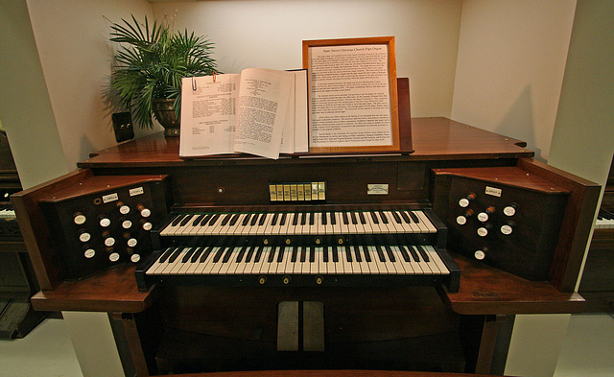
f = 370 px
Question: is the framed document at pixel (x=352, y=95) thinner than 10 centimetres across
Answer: No

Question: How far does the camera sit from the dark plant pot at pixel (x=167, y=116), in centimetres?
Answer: 158.2 centimetres

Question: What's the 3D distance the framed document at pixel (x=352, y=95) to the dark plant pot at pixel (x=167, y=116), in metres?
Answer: 0.835 metres

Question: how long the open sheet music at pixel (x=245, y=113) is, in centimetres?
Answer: 40.2 centimetres

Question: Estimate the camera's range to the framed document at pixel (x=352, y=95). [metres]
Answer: 1.188 metres

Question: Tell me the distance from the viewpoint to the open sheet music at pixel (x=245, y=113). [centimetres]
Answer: 118.1 centimetres

